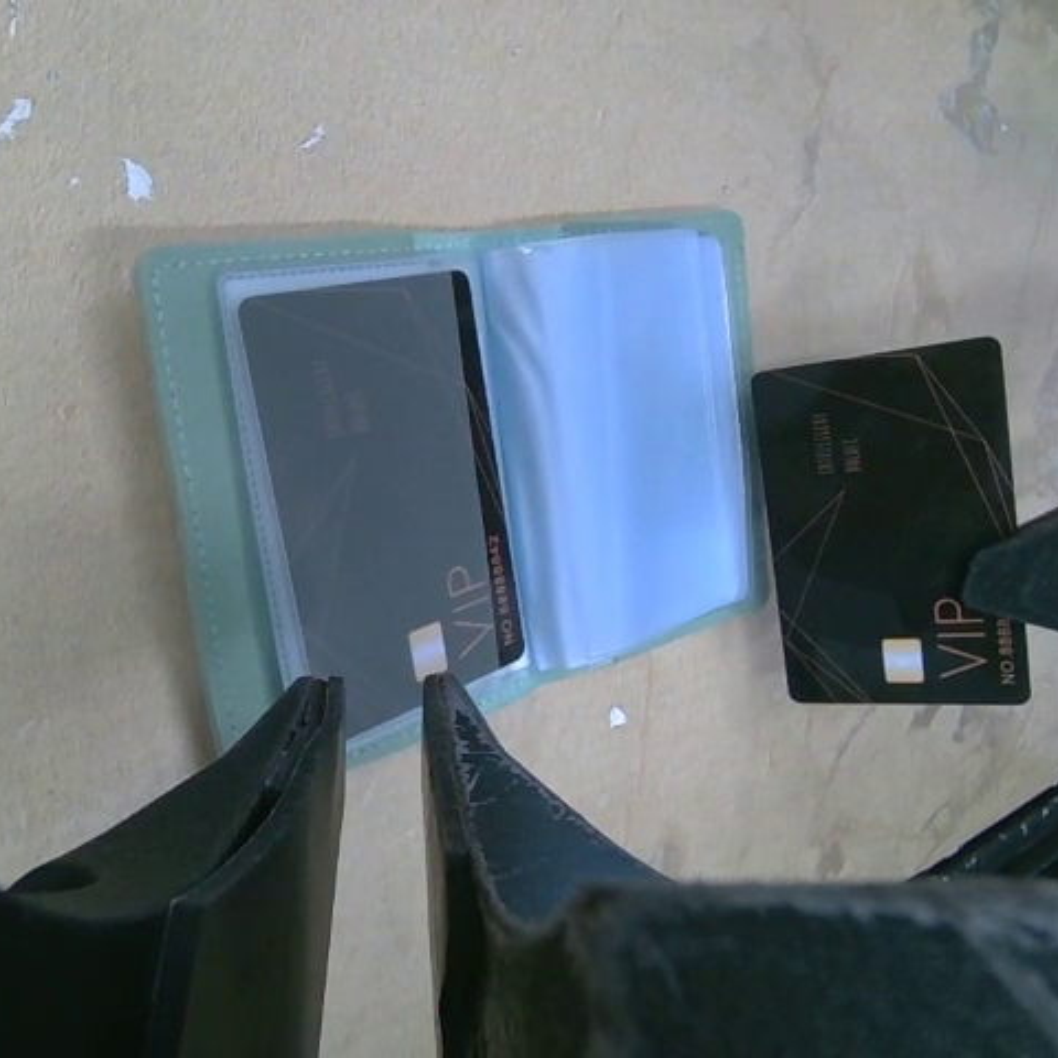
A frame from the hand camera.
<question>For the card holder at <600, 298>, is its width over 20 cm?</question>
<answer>no</answer>
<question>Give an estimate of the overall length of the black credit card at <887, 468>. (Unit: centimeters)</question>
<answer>8.3 cm</answer>
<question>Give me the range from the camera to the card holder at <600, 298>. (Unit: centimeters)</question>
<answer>20.9 cm</answer>
